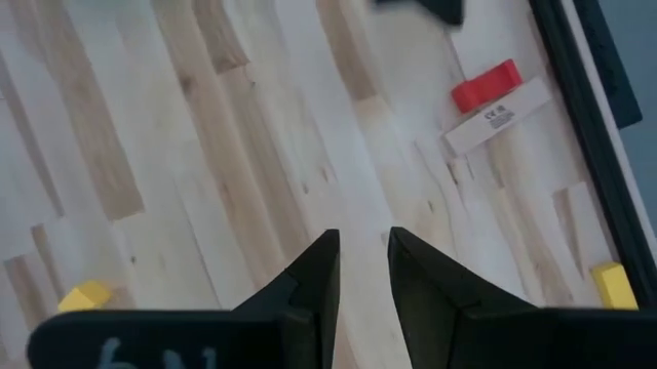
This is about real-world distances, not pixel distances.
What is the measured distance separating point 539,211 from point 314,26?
330 mm

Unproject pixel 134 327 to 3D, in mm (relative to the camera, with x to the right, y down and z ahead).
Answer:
(-21, 15, 36)

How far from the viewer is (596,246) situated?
1.237 ft

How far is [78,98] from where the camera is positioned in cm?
37.8

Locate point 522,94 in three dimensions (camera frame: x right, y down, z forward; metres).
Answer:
(0.210, -0.101, 0.367)

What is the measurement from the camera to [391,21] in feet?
1.227

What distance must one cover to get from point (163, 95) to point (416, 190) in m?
0.305

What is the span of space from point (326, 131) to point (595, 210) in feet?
1.044

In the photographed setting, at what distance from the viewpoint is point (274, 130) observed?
0.377 m

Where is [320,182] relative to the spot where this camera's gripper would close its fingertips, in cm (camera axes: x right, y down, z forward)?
(-2.3, -2.3, 26.9)

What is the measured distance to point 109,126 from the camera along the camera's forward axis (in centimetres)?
37.8

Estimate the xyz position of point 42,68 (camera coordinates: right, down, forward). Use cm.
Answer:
(-32.9, -13.5, 37.7)

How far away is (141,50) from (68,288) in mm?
286

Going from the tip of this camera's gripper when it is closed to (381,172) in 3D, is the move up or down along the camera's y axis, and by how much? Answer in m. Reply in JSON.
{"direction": "up", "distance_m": 0.034}

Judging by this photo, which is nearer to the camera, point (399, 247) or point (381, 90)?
point (399, 247)

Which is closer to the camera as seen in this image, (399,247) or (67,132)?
(399,247)

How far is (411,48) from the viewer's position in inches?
14.74

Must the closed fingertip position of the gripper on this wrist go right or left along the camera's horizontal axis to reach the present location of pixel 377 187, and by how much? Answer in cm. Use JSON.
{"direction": "right", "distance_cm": 4.1}

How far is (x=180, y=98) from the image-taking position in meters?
0.377

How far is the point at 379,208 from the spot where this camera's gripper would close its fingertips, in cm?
27.3

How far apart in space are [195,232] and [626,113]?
0.801 metres

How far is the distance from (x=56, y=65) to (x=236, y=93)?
209 mm

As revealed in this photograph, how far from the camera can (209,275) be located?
38.1 centimetres

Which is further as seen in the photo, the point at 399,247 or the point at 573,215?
the point at 573,215

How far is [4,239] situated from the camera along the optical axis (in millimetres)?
382
